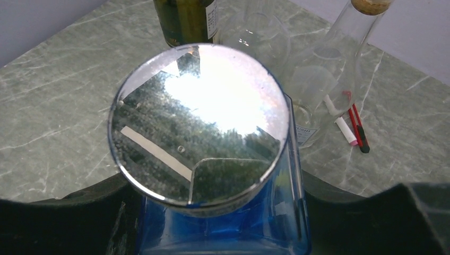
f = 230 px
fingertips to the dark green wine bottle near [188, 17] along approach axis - 17.3 centimeters
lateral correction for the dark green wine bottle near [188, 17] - Left
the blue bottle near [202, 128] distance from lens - 7.1 centimeters
